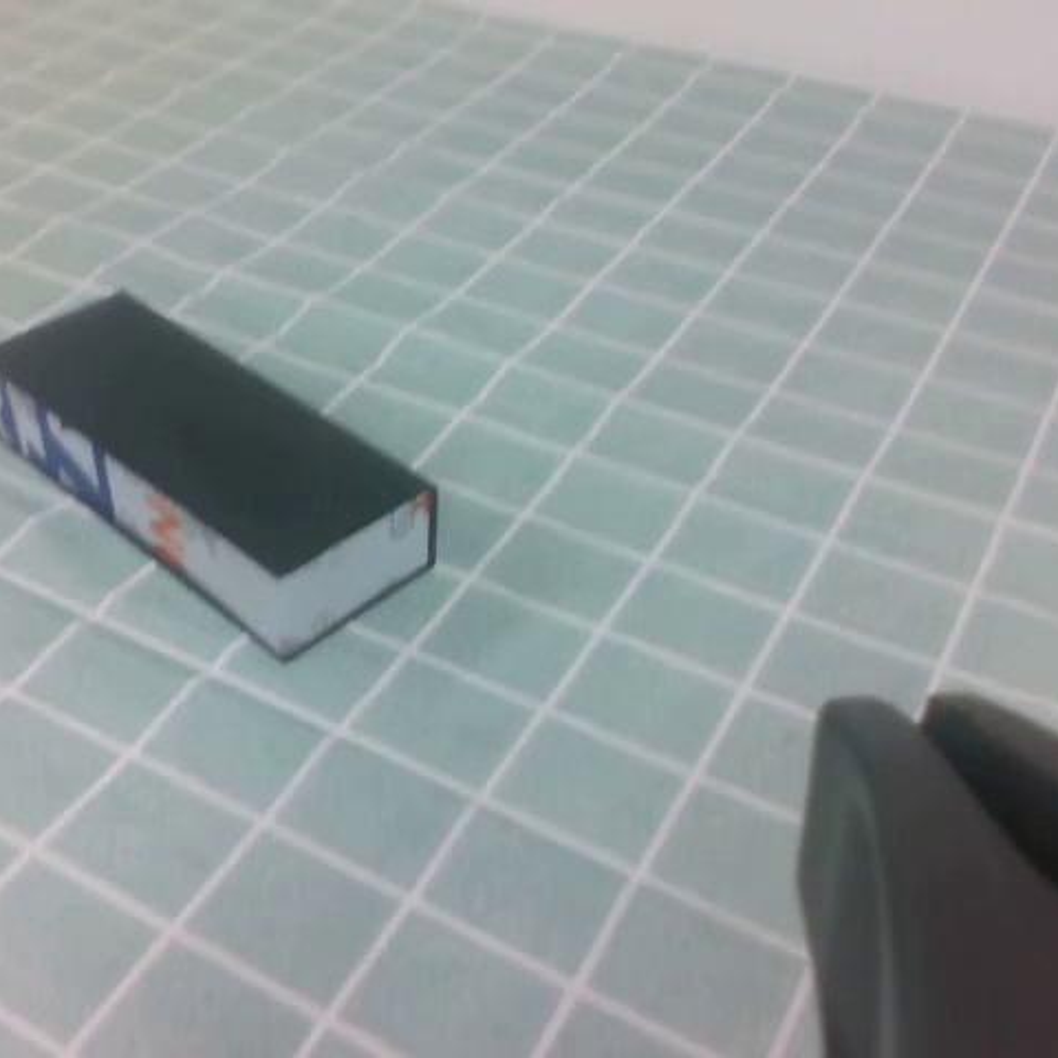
1. Am I right that the case is wider than 3 cm?
Yes
2. How far is the case from me, looking through this camera? Give it in cm.
45.0 cm
